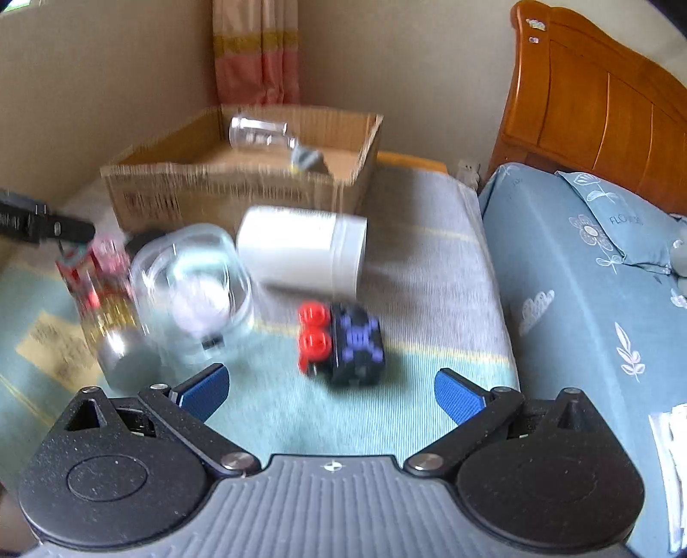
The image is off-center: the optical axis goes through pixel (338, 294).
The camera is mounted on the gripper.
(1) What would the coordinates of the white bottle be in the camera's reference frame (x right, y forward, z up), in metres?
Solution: (-0.014, 0.197, 0.027)
